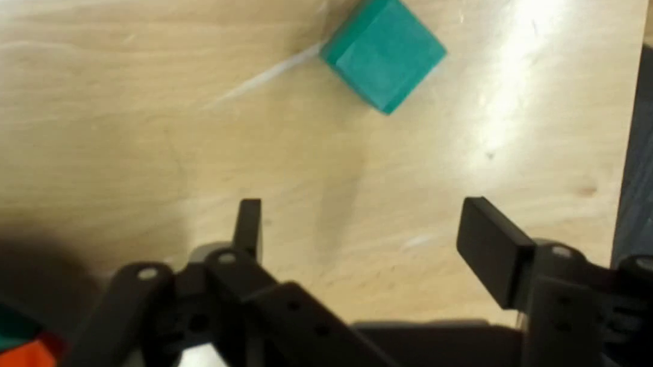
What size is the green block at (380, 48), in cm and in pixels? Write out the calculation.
Actual size ≈ 3.6 cm
Edge pixels: (348, 18), (418, 83)
Apparent size = sqrt((418 - 348)^2 + (83 - 18)^2) = 96 px
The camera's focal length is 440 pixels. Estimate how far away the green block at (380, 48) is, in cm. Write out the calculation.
Depth = focal length * actual size / apparent size = 440 * 3.6 / 96 = 16.5 cm
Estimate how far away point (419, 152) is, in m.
0.199
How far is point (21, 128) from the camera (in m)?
0.187
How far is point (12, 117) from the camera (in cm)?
18.5
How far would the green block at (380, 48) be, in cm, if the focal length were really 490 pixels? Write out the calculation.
Depth = focal length * actual size / apparent size = 490 * 3.6 / 96 = 18.4 cm
